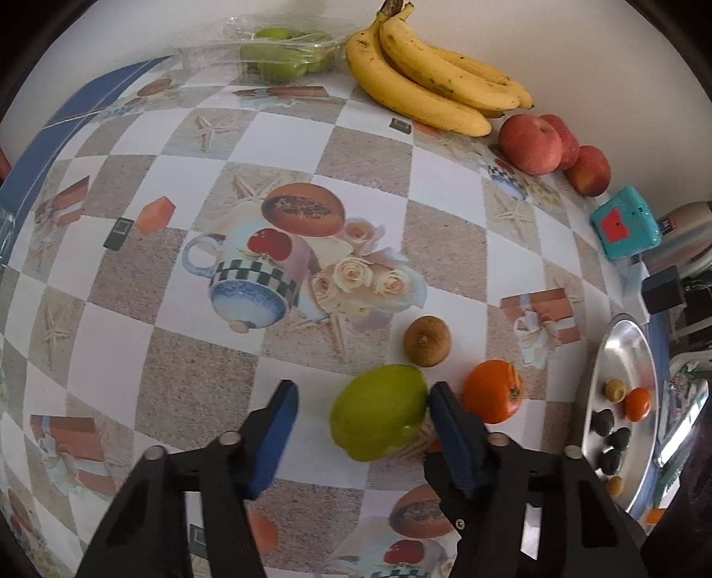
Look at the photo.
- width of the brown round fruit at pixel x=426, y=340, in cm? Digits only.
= 2.4
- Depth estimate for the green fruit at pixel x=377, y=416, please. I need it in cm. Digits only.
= 10.5
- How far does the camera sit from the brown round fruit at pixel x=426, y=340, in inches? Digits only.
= 5.2
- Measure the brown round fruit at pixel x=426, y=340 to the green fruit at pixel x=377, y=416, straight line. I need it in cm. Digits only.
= 4.7
